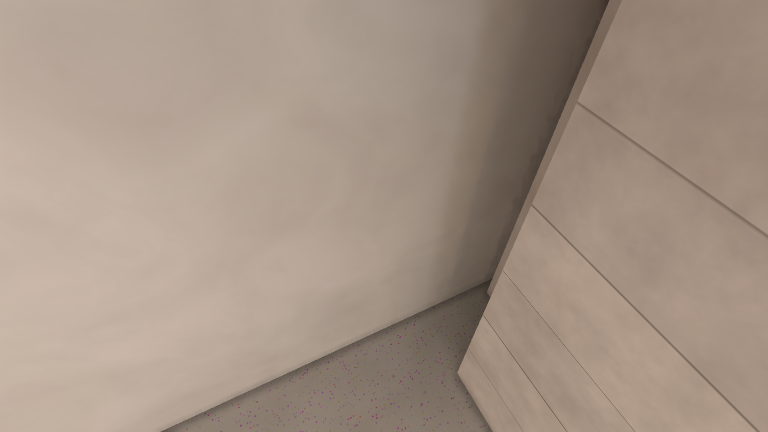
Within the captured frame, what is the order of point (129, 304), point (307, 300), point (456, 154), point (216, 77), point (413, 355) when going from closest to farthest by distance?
point (216, 77) → point (129, 304) → point (456, 154) → point (307, 300) → point (413, 355)

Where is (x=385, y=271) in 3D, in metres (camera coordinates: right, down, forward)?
(0.005, 0.193, 1.377)

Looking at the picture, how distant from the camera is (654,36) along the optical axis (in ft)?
1.691

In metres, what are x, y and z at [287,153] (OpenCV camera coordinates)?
(-0.203, -0.132, 0.837)

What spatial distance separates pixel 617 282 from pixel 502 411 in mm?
820

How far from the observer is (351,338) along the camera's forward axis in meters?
1.636

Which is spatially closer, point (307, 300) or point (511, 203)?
point (307, 300)

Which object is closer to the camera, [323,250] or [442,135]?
[442,135]

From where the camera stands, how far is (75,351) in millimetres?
957

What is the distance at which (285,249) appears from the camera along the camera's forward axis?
105.1 cm

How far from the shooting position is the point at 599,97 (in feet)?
2.022

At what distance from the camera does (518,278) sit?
98.1 cm

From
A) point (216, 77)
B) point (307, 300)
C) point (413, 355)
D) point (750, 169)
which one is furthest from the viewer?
point (413, 355)

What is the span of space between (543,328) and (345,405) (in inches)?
35.06

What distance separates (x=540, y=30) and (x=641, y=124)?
0.463 m

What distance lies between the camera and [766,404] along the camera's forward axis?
1.774 ft

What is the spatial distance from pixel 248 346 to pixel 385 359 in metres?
0.578

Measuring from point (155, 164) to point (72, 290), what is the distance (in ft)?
1.182

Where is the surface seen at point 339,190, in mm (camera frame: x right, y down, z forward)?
(-111, -63, 988)

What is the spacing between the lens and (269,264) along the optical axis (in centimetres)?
106.4

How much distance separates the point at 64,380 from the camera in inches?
39.83

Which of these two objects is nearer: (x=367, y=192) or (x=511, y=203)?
(x=367, y=192)

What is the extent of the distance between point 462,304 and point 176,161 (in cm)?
139.3
